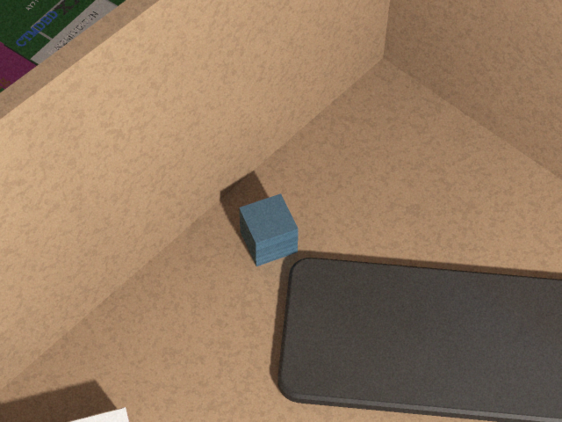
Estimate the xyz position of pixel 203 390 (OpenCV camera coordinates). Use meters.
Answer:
(-0.036, 0.084, 0.547)

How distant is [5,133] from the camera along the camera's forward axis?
1.415 feet

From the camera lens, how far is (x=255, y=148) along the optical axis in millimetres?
601

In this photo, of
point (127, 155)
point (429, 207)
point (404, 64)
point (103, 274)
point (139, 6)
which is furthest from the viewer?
point (404, 64)

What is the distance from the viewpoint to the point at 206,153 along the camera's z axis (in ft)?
1.85

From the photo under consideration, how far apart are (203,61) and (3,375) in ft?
0.57

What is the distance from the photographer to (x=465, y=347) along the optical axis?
551 mm

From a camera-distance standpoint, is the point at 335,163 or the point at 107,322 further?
the point at 335,163

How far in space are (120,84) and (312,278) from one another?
0.15 meters

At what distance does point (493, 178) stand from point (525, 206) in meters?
0.02

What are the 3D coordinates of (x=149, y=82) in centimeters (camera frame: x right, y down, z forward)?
(-5.5, -5.4, 48.6)

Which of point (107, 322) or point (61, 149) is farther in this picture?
point (107, 322)

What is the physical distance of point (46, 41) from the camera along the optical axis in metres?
1.54

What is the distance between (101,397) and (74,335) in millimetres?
36

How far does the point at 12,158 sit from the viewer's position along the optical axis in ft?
1.46

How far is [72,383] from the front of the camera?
21.60 inches

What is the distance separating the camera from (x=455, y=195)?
1.995 ft
